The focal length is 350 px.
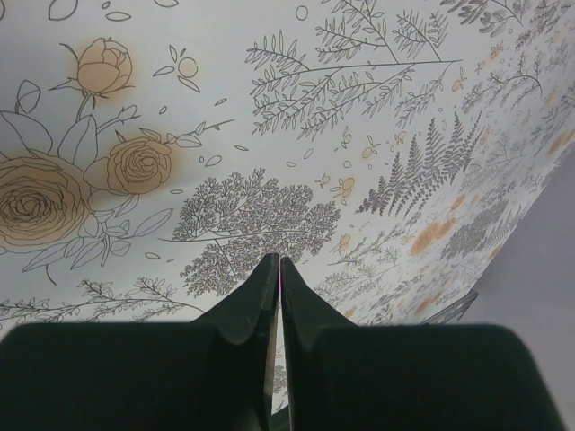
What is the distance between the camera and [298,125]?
0.603 feet

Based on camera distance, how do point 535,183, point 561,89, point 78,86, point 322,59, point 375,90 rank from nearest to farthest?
point 78,86 → point 322,59 → point 375,90 → point 561,89 → point 535,183

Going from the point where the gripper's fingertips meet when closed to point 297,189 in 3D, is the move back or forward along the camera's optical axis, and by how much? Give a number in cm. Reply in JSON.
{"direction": "forward", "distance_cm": 6.3}

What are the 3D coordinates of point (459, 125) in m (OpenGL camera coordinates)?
(0.147, 0.077, -0.288)

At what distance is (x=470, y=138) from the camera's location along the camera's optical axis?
31.5 centimetres

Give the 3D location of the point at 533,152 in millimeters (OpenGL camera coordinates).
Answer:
(326, 86, -449)

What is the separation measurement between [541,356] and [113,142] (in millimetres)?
871

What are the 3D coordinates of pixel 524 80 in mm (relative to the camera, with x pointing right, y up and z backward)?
(219, 125, -313)

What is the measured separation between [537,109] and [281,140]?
13.50 inches

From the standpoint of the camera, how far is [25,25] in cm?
10.0

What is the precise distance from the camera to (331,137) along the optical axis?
0.668 ft

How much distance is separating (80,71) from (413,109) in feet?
0.656

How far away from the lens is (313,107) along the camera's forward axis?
0.182 meters

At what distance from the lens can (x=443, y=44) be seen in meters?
0.216

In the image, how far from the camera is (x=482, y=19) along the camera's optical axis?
8.85 inches

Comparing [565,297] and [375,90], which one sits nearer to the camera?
[375,90]

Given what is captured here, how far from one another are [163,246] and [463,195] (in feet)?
1.100

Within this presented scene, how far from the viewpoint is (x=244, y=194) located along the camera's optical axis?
0.189 metres

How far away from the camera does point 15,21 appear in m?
0.098

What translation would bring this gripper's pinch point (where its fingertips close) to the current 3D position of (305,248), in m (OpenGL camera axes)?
(0.020, -0.003, -0.106)

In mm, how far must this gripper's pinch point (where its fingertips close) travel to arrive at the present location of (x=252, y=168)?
56

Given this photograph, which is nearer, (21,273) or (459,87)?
(21,273)

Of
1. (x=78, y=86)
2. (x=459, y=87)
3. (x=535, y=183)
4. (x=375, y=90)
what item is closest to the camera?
(x=78, y=86)

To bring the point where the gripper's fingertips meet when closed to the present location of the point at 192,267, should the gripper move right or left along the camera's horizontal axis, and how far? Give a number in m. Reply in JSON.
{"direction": "left", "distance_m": 0.048}

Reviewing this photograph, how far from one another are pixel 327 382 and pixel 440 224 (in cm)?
40.7

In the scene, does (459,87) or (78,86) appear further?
(459,87)

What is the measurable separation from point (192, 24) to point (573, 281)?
779 mm
